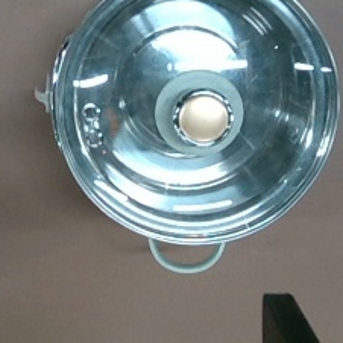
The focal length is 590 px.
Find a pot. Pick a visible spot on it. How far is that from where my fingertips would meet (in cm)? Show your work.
Where the fingertips would meet: pixel (89, 305), depth ≈ 16.4 cm
Pot: pixel (195, 111), depth ≈ 44.5 cm
Forward = object depth - fingertip depth = 44.5 - 16.4 = 28.1 cm
Right of the fingertips ≈ 6.1 cm
Down from the fingertips ≈ -4.5 cm
Total distance = √(forward² + right² + down²) = √(28.1² + 6.1² + (-4.5)²) = 29.1 cm
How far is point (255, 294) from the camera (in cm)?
65.4
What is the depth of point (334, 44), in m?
0.62
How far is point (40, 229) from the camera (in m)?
0.65
